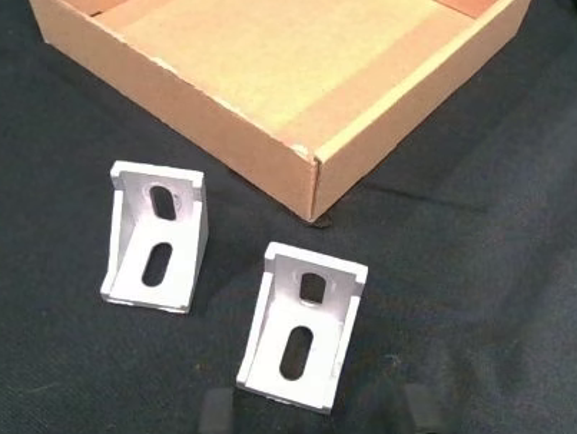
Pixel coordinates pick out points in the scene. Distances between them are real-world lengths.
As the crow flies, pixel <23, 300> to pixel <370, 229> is 5.8 inches.
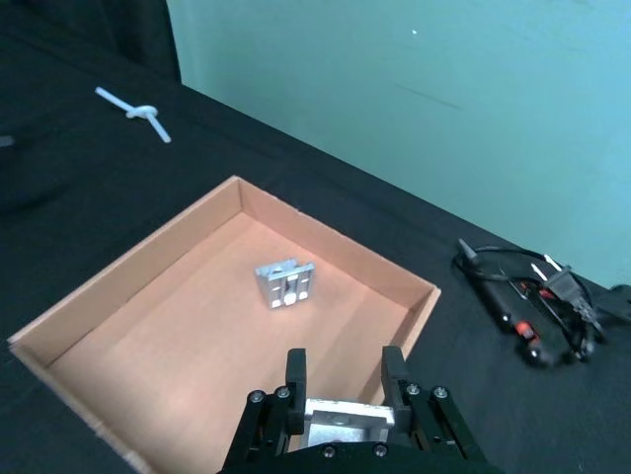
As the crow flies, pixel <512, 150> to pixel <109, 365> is 24.6 inches.
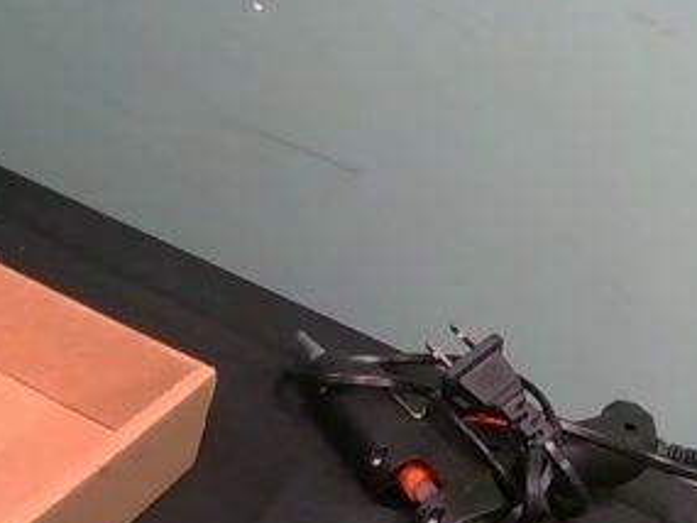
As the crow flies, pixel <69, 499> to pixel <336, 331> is 7.8 inches.
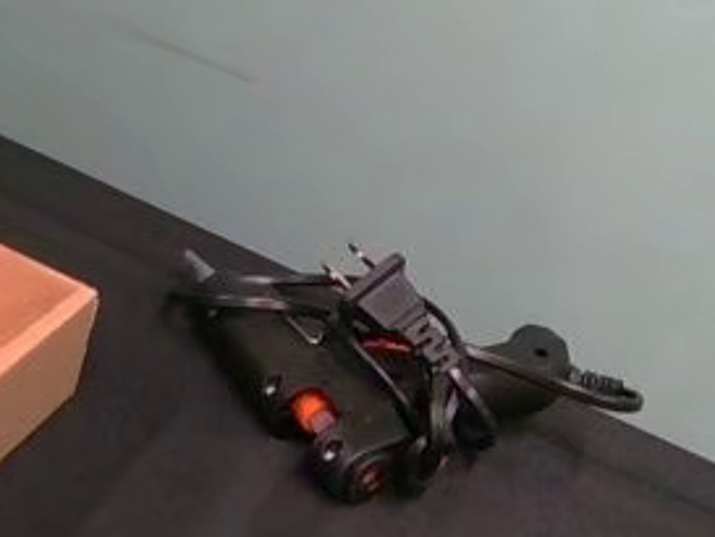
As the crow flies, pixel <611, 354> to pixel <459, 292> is 4.5 inches.
